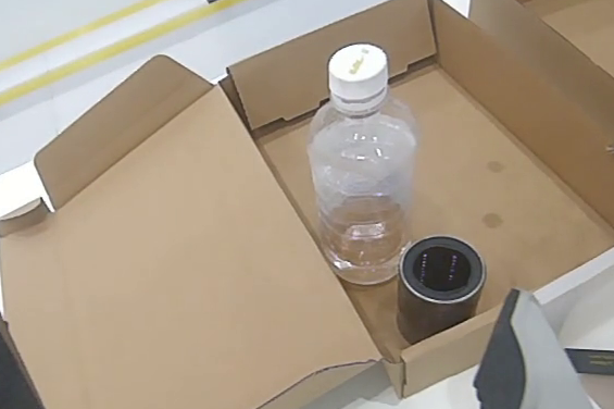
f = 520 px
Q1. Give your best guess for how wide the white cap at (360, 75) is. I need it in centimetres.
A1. That'd be about 2.9 centimetres.

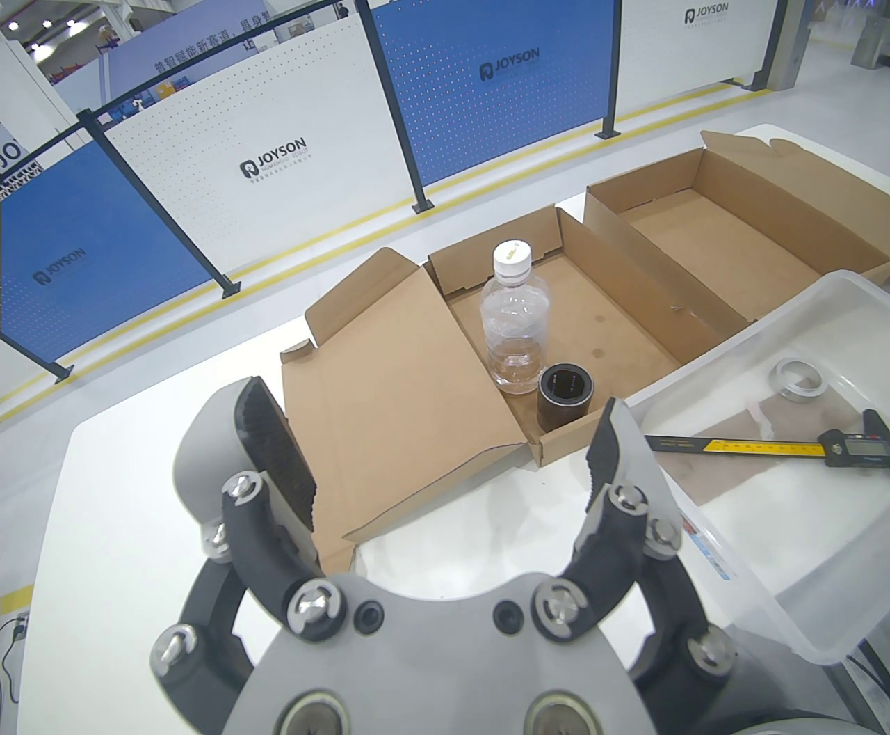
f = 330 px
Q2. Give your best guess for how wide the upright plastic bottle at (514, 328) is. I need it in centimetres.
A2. That'd be about 6.2 centimetres.

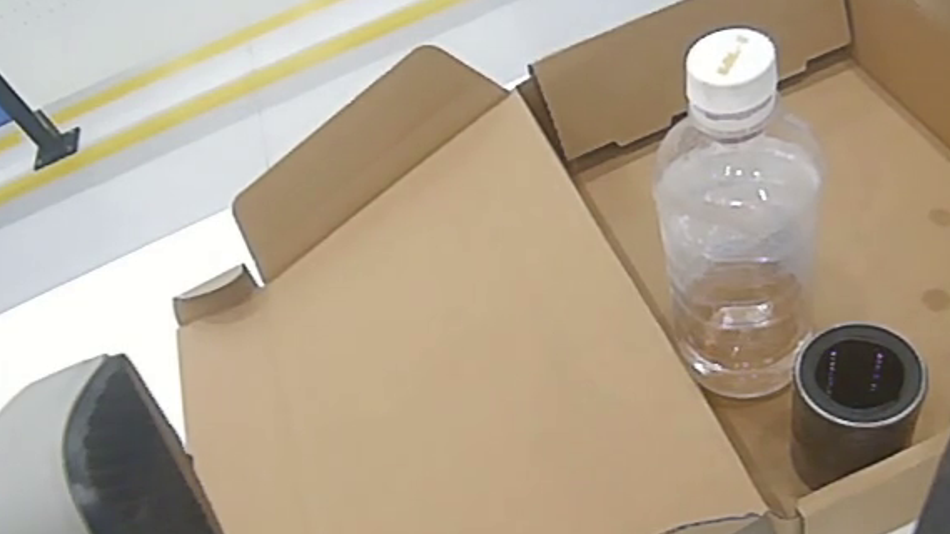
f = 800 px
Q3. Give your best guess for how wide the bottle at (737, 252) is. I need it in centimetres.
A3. That'd be about 6.5 centimetres.

